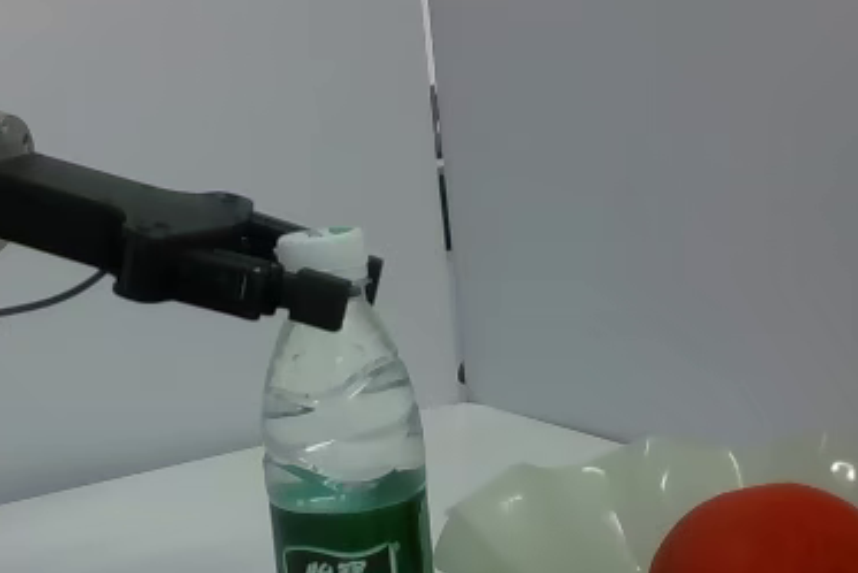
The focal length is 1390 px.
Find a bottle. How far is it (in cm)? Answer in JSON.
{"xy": [341, 415], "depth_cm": 49.6}
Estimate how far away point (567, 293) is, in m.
0.870
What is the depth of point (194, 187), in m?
0.921
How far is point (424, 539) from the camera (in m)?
0.520
